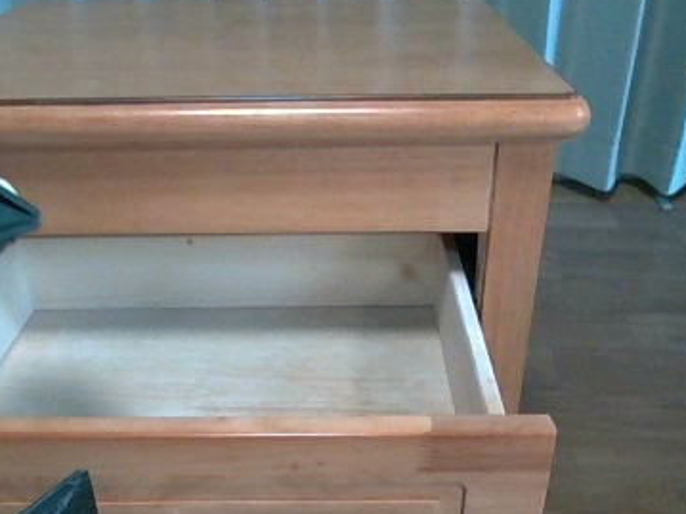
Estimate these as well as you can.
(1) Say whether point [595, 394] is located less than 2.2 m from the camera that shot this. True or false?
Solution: true
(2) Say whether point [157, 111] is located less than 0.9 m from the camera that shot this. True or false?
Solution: true
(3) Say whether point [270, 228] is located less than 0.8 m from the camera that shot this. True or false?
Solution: true
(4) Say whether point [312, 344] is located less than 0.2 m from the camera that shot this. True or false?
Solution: false
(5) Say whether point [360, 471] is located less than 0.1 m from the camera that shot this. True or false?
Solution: false
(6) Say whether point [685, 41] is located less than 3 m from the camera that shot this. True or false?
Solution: true
